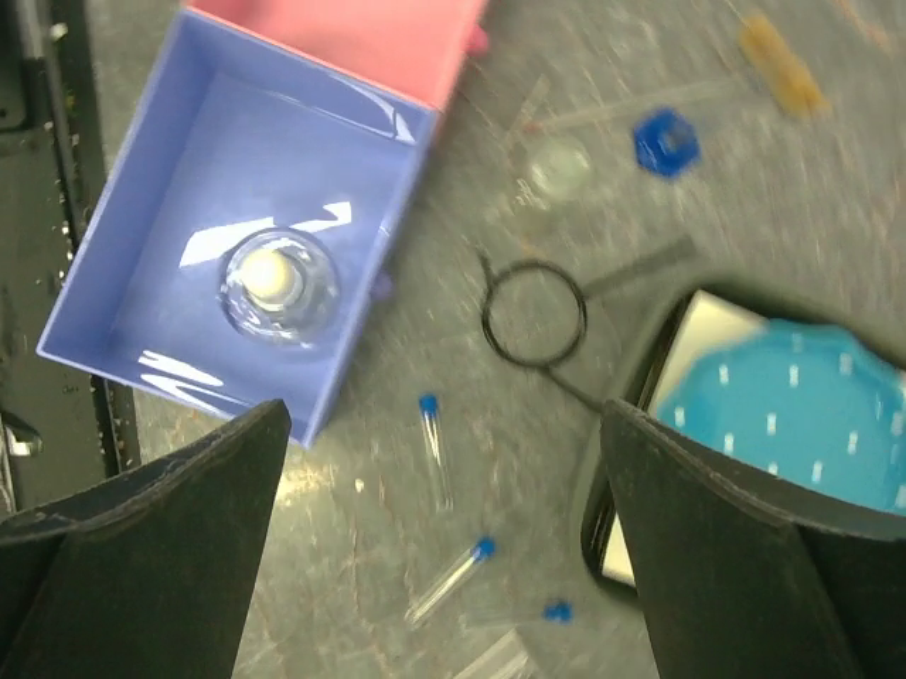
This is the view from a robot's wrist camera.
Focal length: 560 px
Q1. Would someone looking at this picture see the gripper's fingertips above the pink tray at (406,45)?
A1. No.

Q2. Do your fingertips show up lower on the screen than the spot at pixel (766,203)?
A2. Yes.

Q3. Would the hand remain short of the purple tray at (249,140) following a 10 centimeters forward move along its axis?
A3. Yes.

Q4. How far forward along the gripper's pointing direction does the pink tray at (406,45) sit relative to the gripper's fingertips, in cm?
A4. 36.4

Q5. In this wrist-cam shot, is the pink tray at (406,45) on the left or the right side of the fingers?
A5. left

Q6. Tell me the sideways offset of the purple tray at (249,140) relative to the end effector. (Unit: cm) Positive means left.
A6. 14.4

